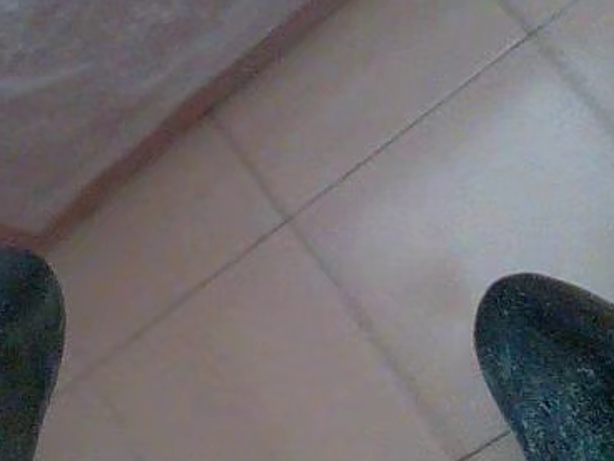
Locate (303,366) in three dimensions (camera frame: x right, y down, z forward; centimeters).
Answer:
(-0.5, 14.4, 70.0)

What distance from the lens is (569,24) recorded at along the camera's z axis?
2.168ft

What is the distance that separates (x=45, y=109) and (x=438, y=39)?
0.396 meters

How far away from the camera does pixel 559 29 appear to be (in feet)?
2.174

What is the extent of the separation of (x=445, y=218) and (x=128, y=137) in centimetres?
31.9

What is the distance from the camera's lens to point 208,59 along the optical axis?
1.959ft

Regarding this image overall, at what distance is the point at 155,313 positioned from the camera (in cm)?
73.6

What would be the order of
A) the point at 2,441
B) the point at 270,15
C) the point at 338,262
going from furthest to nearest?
the point at 338,262 > the point at 270,15 > the point at 2,441

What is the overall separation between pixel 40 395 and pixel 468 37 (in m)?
0.668

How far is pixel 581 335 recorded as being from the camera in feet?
0.262

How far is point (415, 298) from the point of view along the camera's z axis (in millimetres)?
680

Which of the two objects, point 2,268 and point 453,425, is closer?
point 2,268

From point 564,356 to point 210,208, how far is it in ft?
2.175

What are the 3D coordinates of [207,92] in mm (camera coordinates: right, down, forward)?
(-100, -137, 664)

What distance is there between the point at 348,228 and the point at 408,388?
17.2cm

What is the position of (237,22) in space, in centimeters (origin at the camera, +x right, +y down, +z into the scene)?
(-6.0, -17.4, 56.5)

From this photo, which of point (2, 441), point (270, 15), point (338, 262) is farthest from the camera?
point (338, 262)

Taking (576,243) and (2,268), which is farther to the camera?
(576,243)

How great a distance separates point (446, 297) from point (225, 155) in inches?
10.81

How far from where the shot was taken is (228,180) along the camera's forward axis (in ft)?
2.381

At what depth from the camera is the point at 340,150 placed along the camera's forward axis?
70.4cm

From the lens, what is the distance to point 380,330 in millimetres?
685
